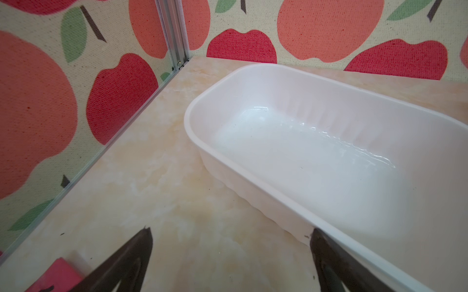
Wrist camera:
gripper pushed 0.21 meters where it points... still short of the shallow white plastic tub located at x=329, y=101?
Nope.
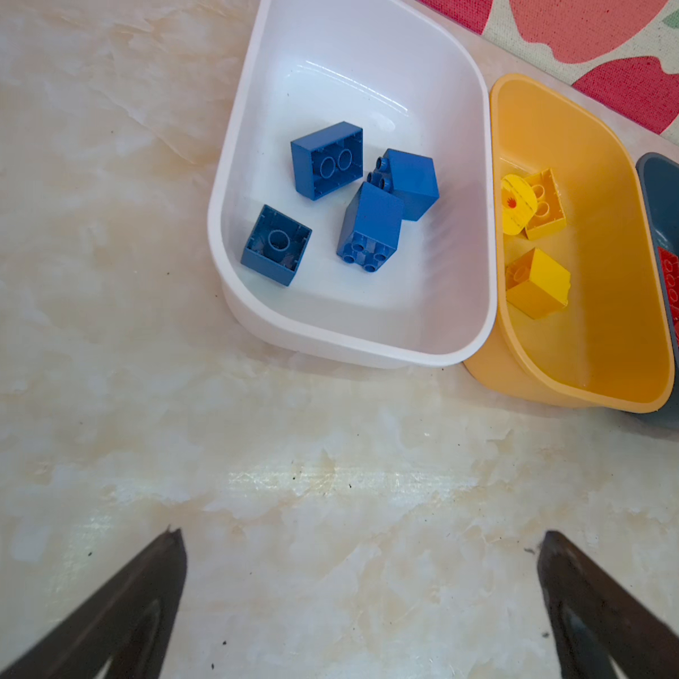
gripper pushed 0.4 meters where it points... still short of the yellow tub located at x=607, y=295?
Nope.
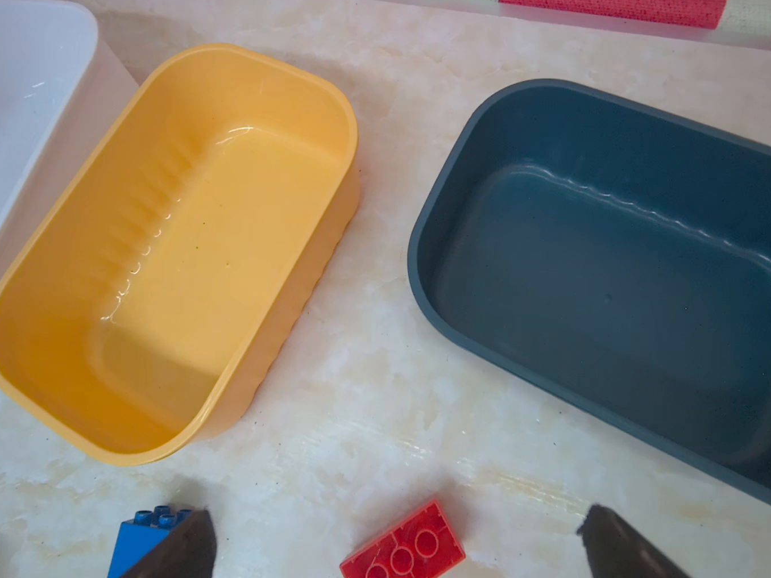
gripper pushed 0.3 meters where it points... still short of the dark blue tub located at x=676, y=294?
Nope.
